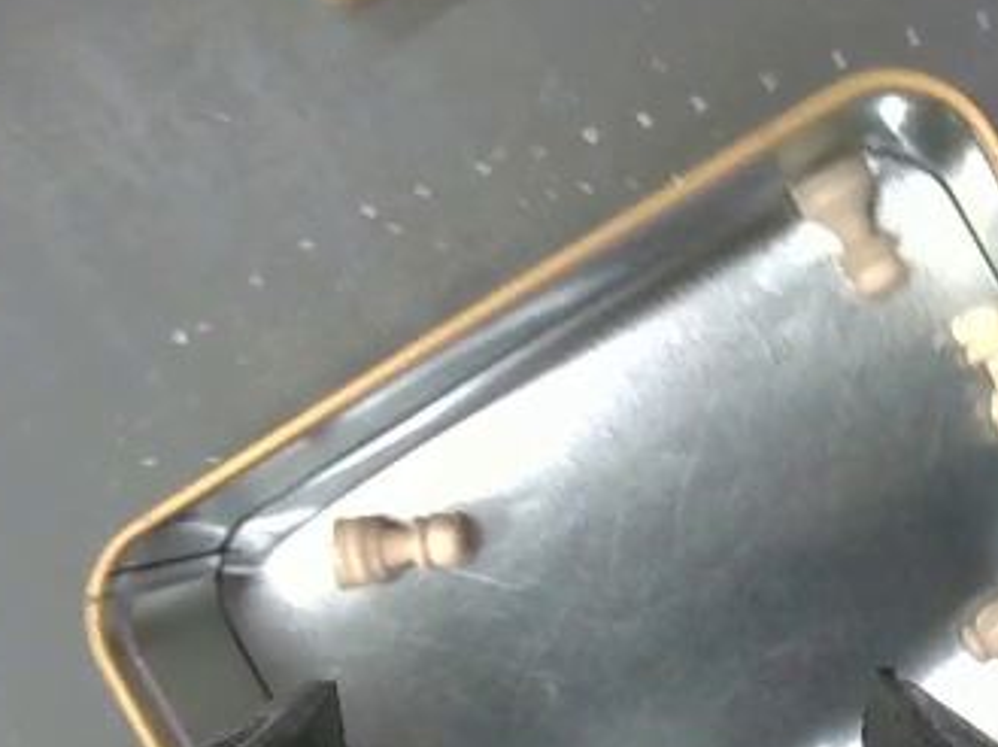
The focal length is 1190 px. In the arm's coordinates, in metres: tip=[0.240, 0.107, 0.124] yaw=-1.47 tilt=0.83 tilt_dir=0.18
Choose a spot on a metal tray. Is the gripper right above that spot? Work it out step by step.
Metal tray: pixel (735, 475)
Spot straight below the gripper: (656, 612)
Error right in the picture ≈ 0.017 m
Error up in the picture ≈ 0.029 m
Picture right, in the arm's axes = (cos(yaw), sin(yaw)) = (cos(-1.47), sin(-1.47)) = (0.101, -0.995)
Picture up, in the arm's axes = (-sin(yaw), cos(yaw)) = (0.995, 0.101)
Move = error right × picture right + error up × picture up = 0.017 × (0.101, -0.995) + 0.029 × (0.995, 0.101) = (0.031, -0.014) m
Goal = tip + move = (0.240, 0.107) + (0.031, -0.014) = (0.271, 0.093) m
Distance to move = √(0.031² + (-0.014)²) = 0.034 m
Lined up (within 0.02 m)? 0.034 ≥ 0.02, so no
